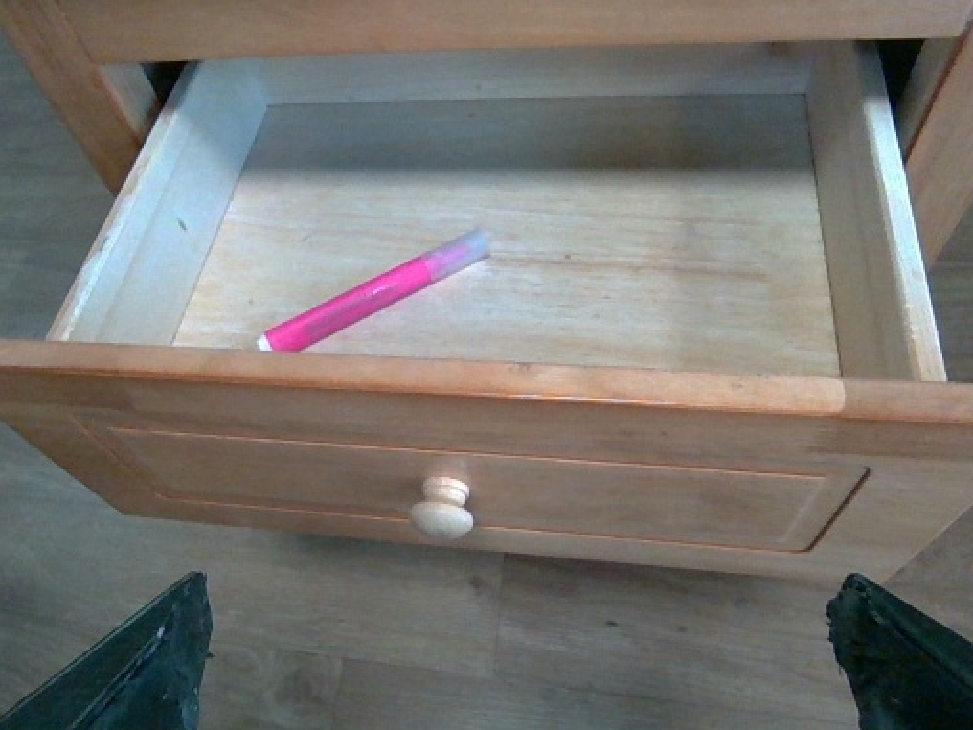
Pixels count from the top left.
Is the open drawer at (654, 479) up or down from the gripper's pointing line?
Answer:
down
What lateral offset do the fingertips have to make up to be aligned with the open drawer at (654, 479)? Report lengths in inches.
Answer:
right by 2.6
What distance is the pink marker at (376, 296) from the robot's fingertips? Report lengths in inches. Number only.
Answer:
11.8
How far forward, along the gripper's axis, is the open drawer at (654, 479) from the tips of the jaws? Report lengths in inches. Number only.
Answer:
5.7
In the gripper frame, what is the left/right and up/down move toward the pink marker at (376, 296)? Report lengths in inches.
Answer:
left by 1.7 and down by 2.7
